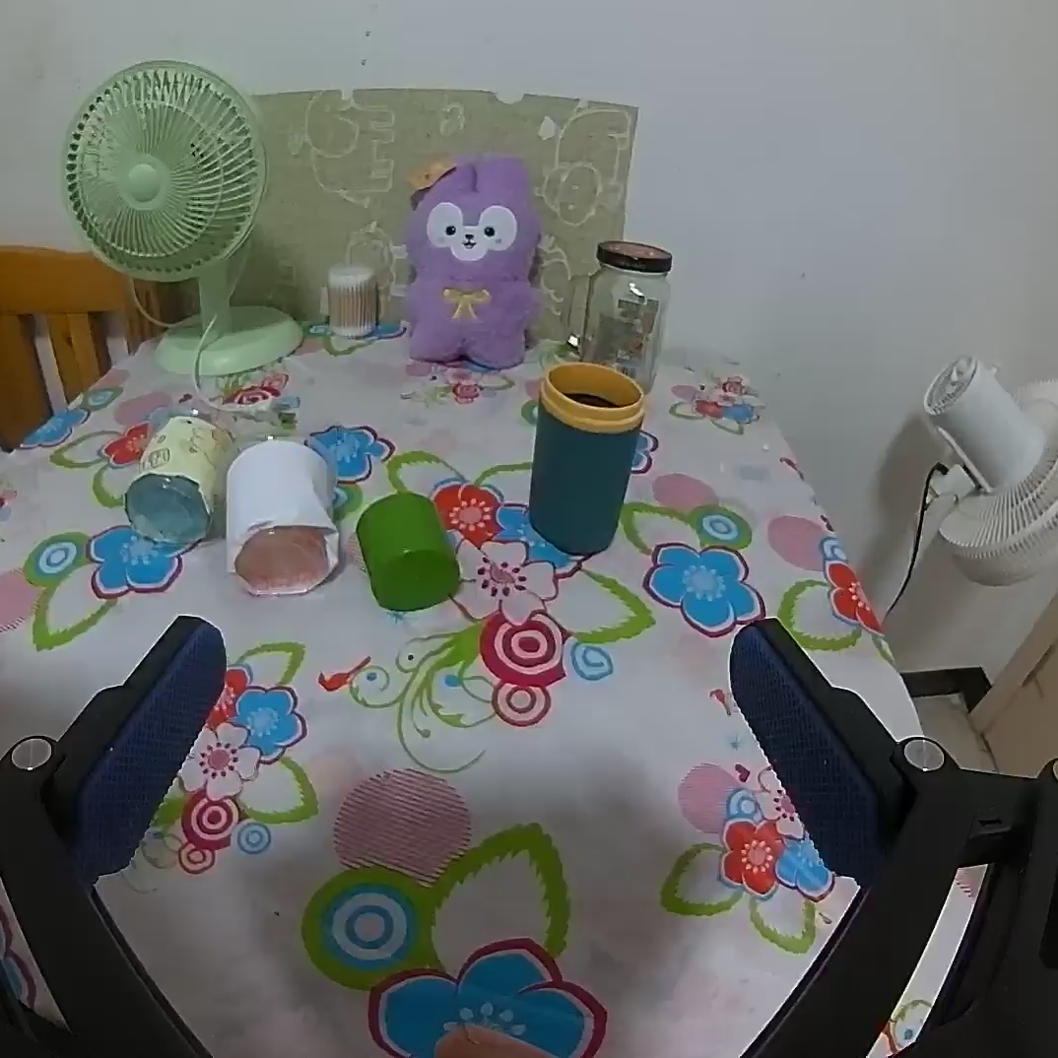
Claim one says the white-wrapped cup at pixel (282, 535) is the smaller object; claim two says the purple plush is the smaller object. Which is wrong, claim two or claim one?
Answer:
claim two
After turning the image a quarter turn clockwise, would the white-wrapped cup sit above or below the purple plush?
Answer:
above
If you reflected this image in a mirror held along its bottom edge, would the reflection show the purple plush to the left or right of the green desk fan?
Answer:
right
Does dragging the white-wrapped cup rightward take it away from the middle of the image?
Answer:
no
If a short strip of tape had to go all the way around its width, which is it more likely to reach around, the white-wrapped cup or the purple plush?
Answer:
the white-wrapped cup
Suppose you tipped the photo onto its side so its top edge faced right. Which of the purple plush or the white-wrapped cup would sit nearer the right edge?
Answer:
the purple plush
